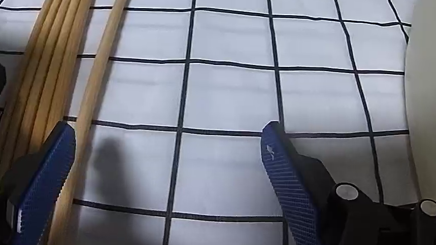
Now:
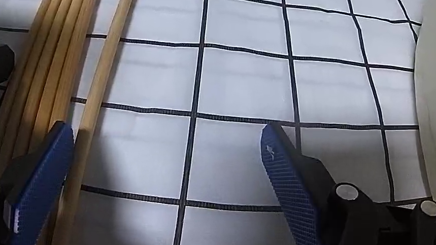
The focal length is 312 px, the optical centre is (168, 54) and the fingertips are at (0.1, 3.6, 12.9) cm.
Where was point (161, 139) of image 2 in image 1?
[149, 154]
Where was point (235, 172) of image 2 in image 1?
[222, 184]
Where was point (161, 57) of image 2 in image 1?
[149, 74]
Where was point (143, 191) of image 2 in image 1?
[133, 205]
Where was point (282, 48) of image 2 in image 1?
[269, 60]
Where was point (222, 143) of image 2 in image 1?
[208, 156]
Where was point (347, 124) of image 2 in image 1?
[335, 133]
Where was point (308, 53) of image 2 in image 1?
[295, 62]
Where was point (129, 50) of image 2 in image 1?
[118, 69]
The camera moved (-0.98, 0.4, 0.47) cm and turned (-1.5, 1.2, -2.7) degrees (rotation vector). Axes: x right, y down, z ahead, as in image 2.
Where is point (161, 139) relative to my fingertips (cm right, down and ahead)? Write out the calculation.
Match in image 1: (149, 154)
Lens distortion: small
Without the rotation = (149, 154) rotated by (1.5, -1.2, 2.7) degrees = (138, 144)
Shift in x = 138 - 161 = -23 px
Pixels from centre = 138 - 168 = -30 px
Depth = (focal length * move right - pixels from centre * move ahead) / shift = (312 * (-0.98) - (-30) * 0.47) / (-23) = (-305.76 - (-14.1)) / (-23) = -291.66 / (-23) = 12.7 cm
Right of the camera = (x - centre x) * depth / focal length = (161 - 168) * 12.7 / 312 = -0.3 cm
Down from the camera = (y - centre y) * depth / focal length = (139 - 54) * 12.7 / 312 = 3.5 cm
Offset = (right, down, depth) - fingertips = (-0.3, 3.5, 12.7) - (0.1, 3.6, 12.9) = (-0.4, -0.1, -0.2) cm
Would closing now pinch that exact spot? yes
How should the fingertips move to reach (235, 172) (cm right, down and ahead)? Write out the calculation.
Match in image 1: (222, 184)
Lens distortion: large, but it has little effect on this depth
Without the rotation = (222, 184) rotated by (1.5, -1.2, 2.7) degrees = (209, 176)
Shift in x = 209 - 235 = -26 px
Pixels from centre = 209 - 168 = 41 px
Depth = (focal length * move right - pixels from centre * move ahead) / shift = (312 * (-0.98) - 41 * 0.47) / (-26) = (-305.76 - 19.27) / (-26) = -325.03 / (-26) = 12.5 cm
Right of the camera ~ 2.9 cm
Down from the camera ~ 5.1 cm
Offset = (right, down, depth) - fingertips = (2.9, 5.1, 12.5) - (0.1, 3.6, 12.9) = (2.8, 1.5, -0.4) cm
Would closing now pinch that exact spot? maybe
